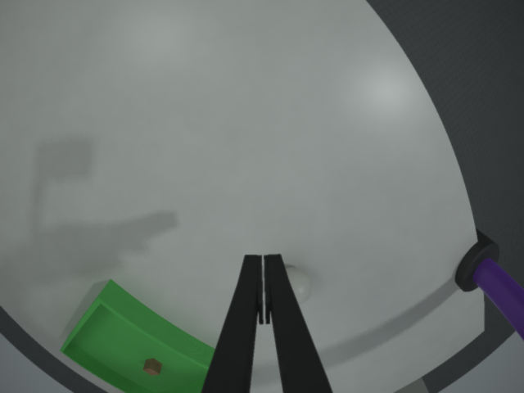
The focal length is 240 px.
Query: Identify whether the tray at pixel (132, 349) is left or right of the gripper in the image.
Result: Easy: left.
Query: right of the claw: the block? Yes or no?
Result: no
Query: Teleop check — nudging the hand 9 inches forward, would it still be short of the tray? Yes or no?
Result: no
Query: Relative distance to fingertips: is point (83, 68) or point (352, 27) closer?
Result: Should be point (352, 27).
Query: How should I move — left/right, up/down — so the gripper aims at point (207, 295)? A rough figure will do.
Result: Adjust 2 inches left and 5 inches down.
